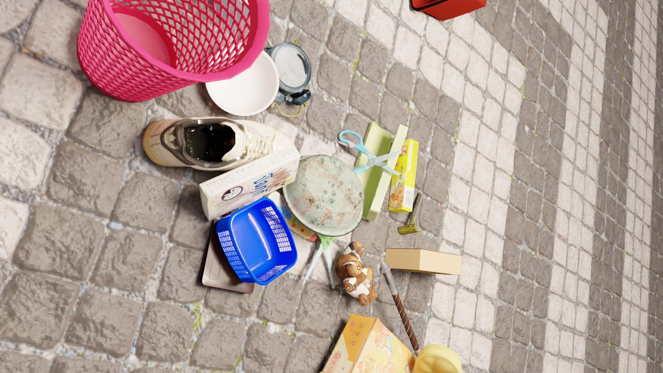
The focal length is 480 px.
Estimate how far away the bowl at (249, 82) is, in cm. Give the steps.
Endpoints: (213, 102), (276, 67)
Actual size ≈ 11.2 cm
Size in the image = sqrt((276 - 213)^2 + (102 - 67)^2) = 72 px
Distance = focal length * actual size / size in the image = 480 * 11.2 / 72 = 74.7 cm
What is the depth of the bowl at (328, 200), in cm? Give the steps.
Endpoints: (282, 191), (364, 191)
Actual size ≈ 13.6 cm
Size in the image = 364 - 282 = 82 px
Distance = focal length * actual size / size in the image = 480 * 13.6 / 82 = 79.6 cm
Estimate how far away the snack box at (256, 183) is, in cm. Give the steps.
Endpoints: (201, 203), (299, 160)
Actual size ≈ 15.7 cm
Size in the image = sqrt((299 - 201)^2 + (203 - 160)^2) = 107 px
Distance = focal length * actual size / size in the image = 480 * 15.7 / 107 = 70.4 cm
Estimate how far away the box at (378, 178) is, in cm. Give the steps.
Endpoints: (400, 124), (366, 220)
Actual size ≈ 19.4 cm
Size in the image = sqrt((400 - 366)^2 + (220 - 124)^2) = 102 px
Distance = focal length * actual size / size in the image = 480 * 19.4 / 102 = 91.3 cm
